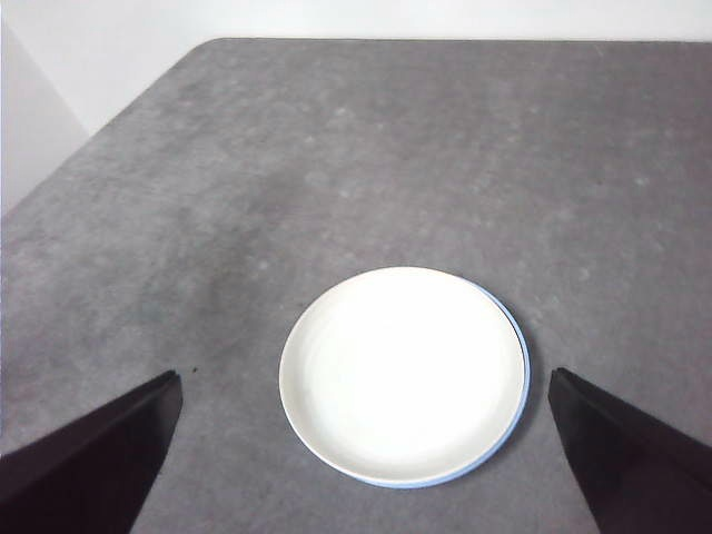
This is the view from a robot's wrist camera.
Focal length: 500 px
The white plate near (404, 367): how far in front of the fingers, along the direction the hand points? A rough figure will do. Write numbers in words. Two hundred seventy-five millimetres
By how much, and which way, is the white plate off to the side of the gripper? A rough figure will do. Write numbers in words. Right by thirty-five millimetres
